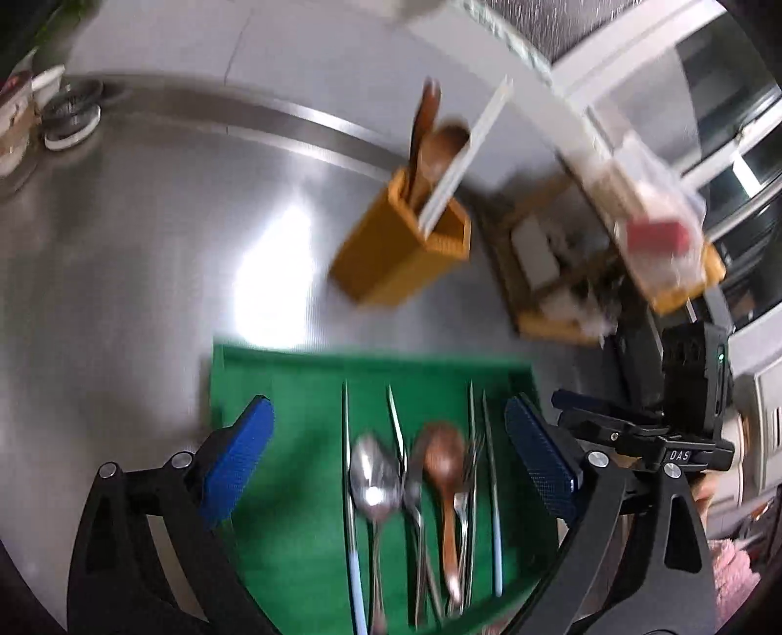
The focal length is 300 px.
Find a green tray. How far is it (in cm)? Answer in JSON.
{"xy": [289, 532], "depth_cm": 15.0}
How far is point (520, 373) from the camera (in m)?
0.328
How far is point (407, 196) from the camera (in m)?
0.233
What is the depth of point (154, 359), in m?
0.155
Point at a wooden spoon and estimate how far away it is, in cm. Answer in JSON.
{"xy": [441, 146], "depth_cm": 20.8}
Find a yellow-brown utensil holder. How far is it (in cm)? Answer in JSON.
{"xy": [384, 261], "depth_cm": 22.8}
